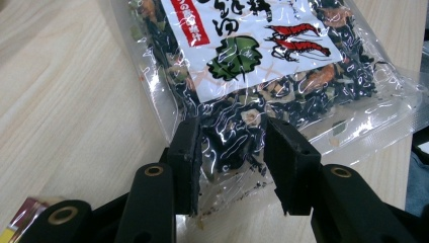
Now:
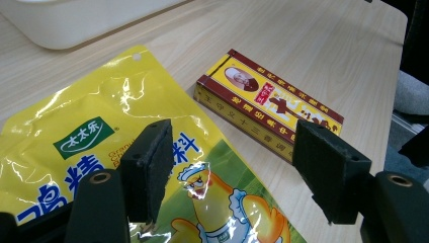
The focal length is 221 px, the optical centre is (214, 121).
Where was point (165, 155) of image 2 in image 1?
on the gripper
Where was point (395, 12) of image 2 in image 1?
out of view
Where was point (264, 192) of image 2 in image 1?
out of view
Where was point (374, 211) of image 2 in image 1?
on the gripper
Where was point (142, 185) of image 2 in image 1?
on the gripper
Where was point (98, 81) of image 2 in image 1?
out of view
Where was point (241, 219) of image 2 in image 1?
out of view
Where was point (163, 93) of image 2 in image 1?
out of view
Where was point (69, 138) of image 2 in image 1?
out of view
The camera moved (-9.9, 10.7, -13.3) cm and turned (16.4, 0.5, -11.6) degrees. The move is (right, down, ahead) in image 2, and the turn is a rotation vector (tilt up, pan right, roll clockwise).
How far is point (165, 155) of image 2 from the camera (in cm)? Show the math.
In image 1: it moves with the camera, so can't triangulate
Estimated depth ≈ 8.8 cm
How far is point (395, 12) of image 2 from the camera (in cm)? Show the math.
In image 1: out of view, so can't triangulate
Estimated depth ≈ 41.1 cm
